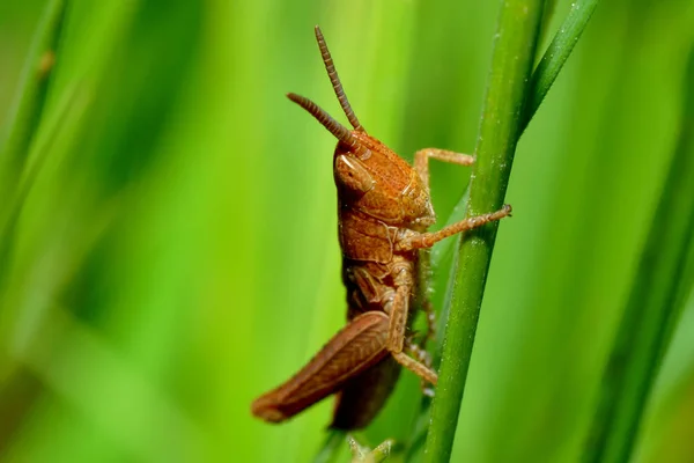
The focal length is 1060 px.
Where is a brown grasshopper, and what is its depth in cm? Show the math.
Position in the image: (370, 273)
Opposite edges: (322, 34), (349, 426)
Span in pixels = √((349 − 322)² + (426 − 34)²) = 393 px
Physical span ≈ 1.7 cm
Depth = focal length × physical span ÷ span in pixels = 1060 × 1.7 ÷ 393 = 4.6 cm
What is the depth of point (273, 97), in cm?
5.0
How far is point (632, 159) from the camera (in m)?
0.047
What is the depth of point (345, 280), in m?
0.048
